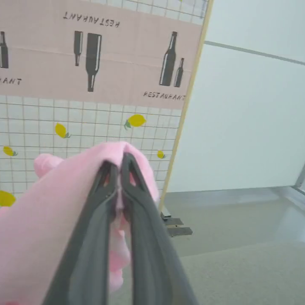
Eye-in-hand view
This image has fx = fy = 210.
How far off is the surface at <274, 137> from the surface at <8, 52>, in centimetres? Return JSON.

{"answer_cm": 143.7}

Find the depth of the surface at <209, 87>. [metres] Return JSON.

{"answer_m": 1.060}

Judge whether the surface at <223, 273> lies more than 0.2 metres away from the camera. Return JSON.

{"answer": true}

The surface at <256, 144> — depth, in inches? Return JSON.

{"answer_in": 53.3}

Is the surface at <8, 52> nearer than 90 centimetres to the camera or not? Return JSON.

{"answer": true}

